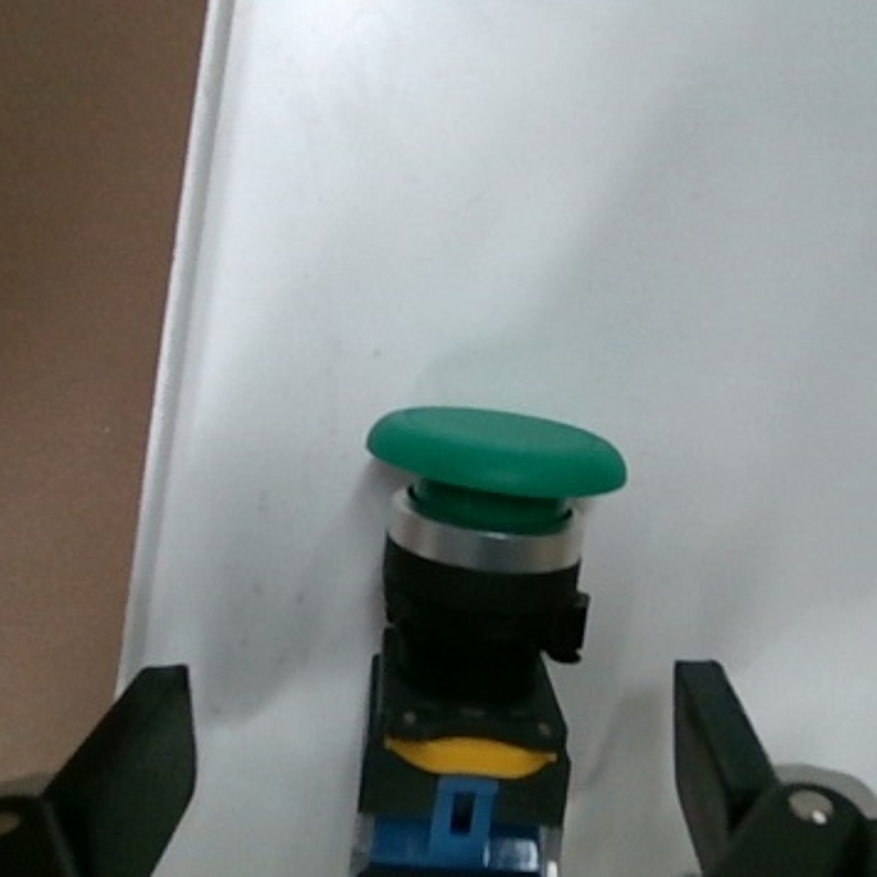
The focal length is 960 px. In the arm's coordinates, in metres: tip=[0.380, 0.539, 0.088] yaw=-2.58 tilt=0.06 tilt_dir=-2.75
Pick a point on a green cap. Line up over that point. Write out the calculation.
Green cap: pixel (501, 474)
Spot straight below the gripper: (430, 690)
Error right in the image ≈ 0.011 m
Error up in the image ≈ 0.045 m
Image right, in the arm's axes = (cos(yaw), sin(yaw)) = (cos(-2.58), sin(-2.58)) = (-0.846, -0.533)
Image up, in the arm's axes = (-sin(yaw), cos(yaw)) = (0.533, -0.846)
Move = error right * image right + error up * image up = 0.011 * (-0.846, -0.533) + 0.045 * (0.533, -0.846) = (0.015, -0.044) m
Goal = tip + move = (0.380, 0.539) + (0.015, -0.044) = (0.395, 0.495) m
Distance to move = sqrt(0.015^2 + (-0.044)^2) = 0.046 m
Lined up already (within 0.02 m)? 0.046 >= 0.02, so no
